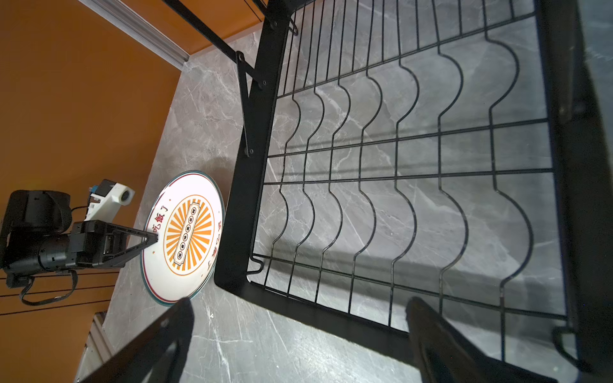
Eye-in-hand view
Operator: What horizontal-and-vertical displacement aligns the gripper with the dish rack located at (316, 51) in mm? Roughly is fine.
Robot: right: 22 millimetres, up: 115 millimetres
Operator: Measured only along the gripper's pointing direction, how far away from the fingertips is the plate located at (186, 216) in mm? Roughly is fine.
Robot: 257 millimetres
Operator: The plate located at (186, 216) — left of the gripper or not? Return a boolean.
Robot: true
